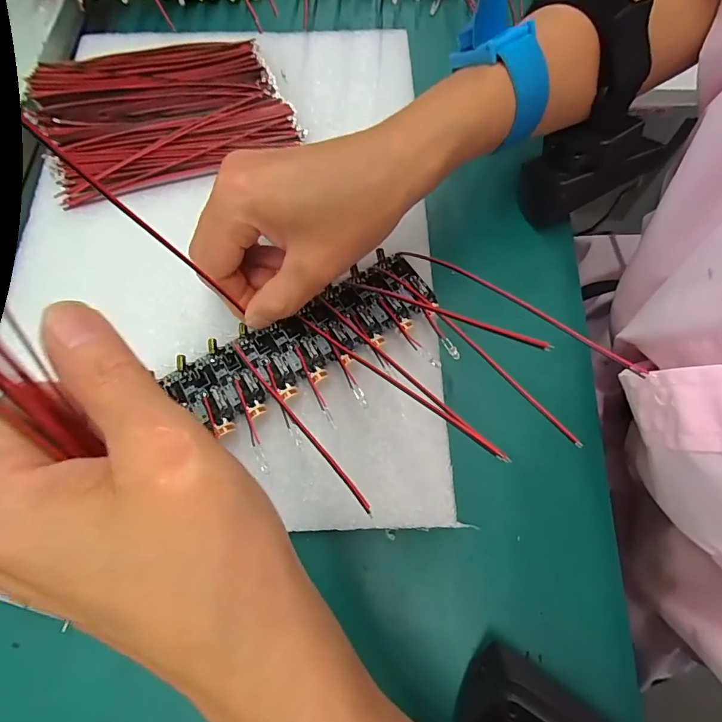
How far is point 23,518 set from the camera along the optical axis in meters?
0.09

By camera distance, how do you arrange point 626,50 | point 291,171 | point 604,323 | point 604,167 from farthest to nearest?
point 604,323 → point 604,167 → point 626,50 → point 291,171

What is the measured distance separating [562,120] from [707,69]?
0.213 feet

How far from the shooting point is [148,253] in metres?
0.24

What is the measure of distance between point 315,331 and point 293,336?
1.1 cm

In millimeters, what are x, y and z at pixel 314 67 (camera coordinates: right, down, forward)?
(-30, -190, 292)

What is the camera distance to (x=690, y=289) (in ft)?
0.60

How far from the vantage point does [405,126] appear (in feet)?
0.57

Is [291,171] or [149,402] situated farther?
[291,171]

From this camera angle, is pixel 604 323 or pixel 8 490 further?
pixel 604 323

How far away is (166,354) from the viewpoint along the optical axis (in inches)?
8.52

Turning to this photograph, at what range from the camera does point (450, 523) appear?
18.8 cm

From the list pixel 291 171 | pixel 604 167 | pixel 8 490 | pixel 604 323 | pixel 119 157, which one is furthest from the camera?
pixel 604 323

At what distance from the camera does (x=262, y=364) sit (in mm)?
211

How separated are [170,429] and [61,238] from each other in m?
0.20

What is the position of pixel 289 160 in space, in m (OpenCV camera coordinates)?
(-0.026, -0.075, 0.167)

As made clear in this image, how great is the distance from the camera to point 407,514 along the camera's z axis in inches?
7.45

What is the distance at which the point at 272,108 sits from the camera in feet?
0.86

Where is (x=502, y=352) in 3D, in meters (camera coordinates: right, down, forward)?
(0.077, -0.005, 0.245)

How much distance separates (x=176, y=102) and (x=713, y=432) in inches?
12.01

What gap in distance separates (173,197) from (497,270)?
0.19m

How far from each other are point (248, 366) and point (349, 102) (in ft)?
0.60
